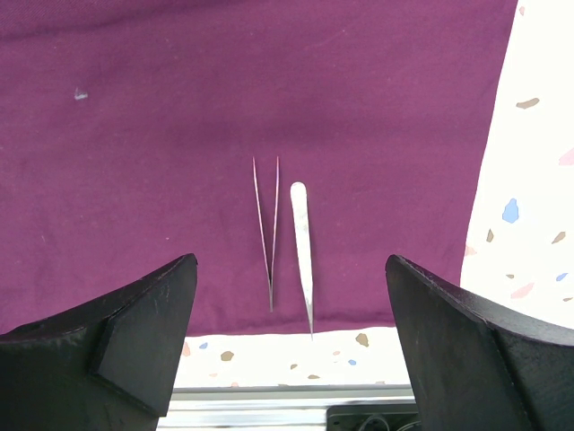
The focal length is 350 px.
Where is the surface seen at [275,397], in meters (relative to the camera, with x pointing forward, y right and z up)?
(0.359, -0.019, -0.180)

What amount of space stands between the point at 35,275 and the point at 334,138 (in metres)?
0.256

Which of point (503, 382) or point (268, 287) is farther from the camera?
point (268, 287)

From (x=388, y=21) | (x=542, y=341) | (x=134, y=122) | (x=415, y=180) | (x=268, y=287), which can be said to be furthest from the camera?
(x=268, y=287)

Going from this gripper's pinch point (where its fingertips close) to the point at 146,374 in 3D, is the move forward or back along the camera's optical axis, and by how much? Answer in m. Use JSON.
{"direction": "back", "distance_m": 0.050}

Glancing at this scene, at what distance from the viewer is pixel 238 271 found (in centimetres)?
27.7

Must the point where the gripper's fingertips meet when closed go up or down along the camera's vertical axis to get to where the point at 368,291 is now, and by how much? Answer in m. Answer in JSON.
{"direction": "down", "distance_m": 0.039}

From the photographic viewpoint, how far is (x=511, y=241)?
26.9 cm

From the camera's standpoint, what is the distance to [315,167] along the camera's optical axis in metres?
0.237

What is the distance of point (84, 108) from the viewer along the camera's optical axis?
0.215 m

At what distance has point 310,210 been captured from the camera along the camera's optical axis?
0.253 m

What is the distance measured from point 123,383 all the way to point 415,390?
3.50 inches

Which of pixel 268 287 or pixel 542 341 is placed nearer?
pixel 542 341

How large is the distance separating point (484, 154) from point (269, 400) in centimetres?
30.4

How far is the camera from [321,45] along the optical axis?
201 mm

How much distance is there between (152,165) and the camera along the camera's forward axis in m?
0.235

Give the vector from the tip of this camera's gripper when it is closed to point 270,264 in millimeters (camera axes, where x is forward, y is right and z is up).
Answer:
(124, -17, -15)

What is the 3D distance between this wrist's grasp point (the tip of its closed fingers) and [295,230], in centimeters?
10.8

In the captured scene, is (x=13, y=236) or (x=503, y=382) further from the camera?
(x=13, y=236)

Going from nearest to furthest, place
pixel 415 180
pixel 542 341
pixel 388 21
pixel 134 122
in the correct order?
1. pixel 542 341
2. pixel 388 21
3. pixel 134 122
4. pixel 415 180

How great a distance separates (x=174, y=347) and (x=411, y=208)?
0.620ft

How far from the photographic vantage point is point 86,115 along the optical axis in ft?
0.712

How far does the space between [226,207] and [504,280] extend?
0.760 feet

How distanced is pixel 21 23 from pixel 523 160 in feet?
1.030

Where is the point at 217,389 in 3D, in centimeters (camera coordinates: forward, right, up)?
(35.4, -7.7, -16.9)

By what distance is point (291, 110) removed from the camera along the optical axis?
0.719ft

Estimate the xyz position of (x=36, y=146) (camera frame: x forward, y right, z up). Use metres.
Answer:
(0.226, -0.168, 0.048)
